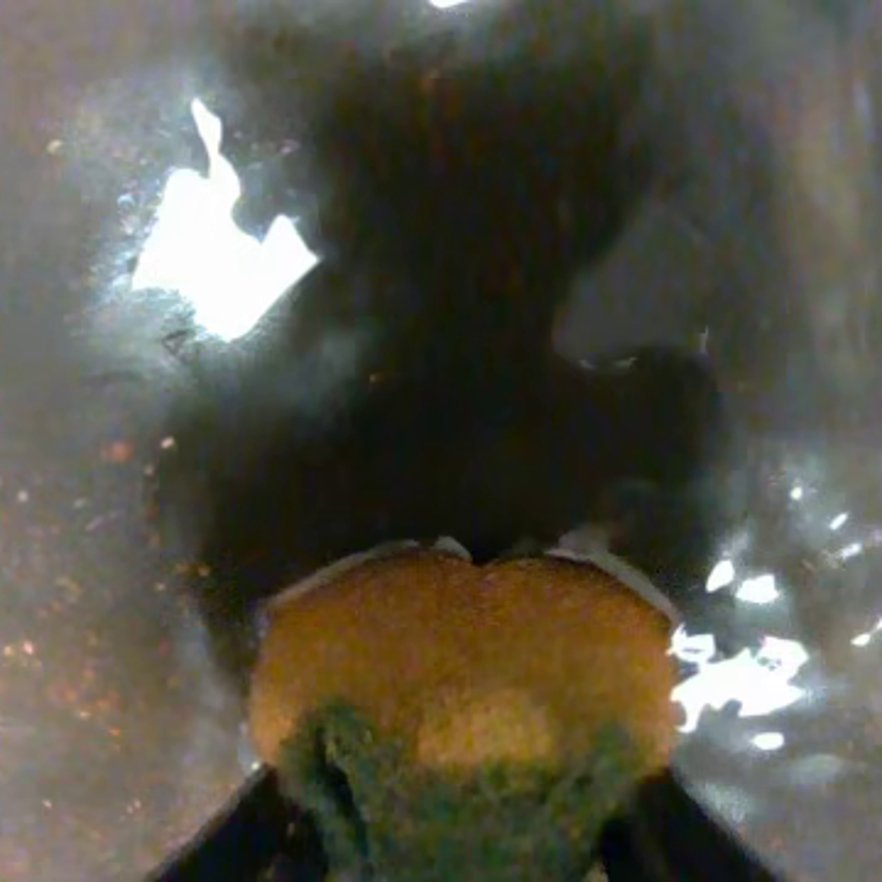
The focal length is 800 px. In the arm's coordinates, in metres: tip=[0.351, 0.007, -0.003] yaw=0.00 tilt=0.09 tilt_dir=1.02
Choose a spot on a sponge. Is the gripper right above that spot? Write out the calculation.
Sponge: at (434, 660)
Where the gripper would land: (464, 729)
Gap right in the image ≈ -0.003 m
Gap up in the image ≈ 0.018 m
Image right, in the arm's axes = (cos(yaw), sin(yaw)) = (cos(0.00), sin(0.00)) = (1.000, 0.000)
Image up, in the arm's axes = (-sin(yaw), cos(yaw)) = (0.000, 1.000)
Move = gap right × image right + gap up × image up = -0.003 × (1.000, 0.000) + 0.018 × (0.000, 1.000) = (-0.003, 0.018) m
Goal = tip + move = (0.351, 0.007) + (-0.003, 0.018) = (0.348, 0.025) m
Length of the move = √((-0.003)² + 0.018²) = 0.018 m
Lined up (within 0.02 m)? 0.018 < 0.02, so yes
